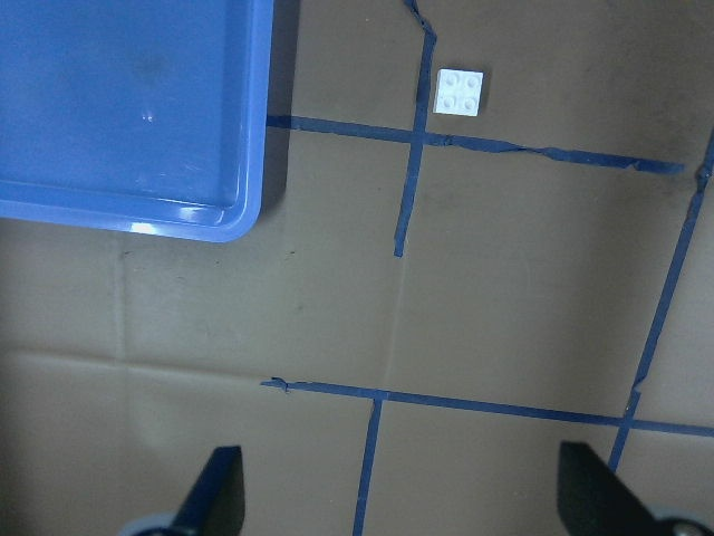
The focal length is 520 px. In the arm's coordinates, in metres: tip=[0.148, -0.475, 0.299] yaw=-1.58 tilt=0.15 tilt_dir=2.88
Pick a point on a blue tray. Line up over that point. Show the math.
Blue tray: pixel (132, 99)
Spot straight below the gripper: (386, 252)
Gap right in the image ≈ -0.206 m
Gap up in the image ≈ 0.131 m
Image right, in the arm's axes = (cos(yaw), sin(yaw)) = (cos(-1.58), sin(-1.58)) = (-0.009, -1.000)
Image up, in the arm's axes = (-sin(yaw), cos(yaw)) = (1.000, -0.009)
Move = gap right × image right + gap up × image up = -0.206 × (-0.009, -1.000) + 0.131 × (1.000, -0.009) = (0.133, 0.205) m
New position = tip + move = (0.148, -0.475) + (0.133, 0.205) = (0.281, -0.270) m
Length of the move = √(0.133² + 0.205²) = 0.244 m
Lined up already (within 0.02 m)? 0.244 ≥ 0.02, so no
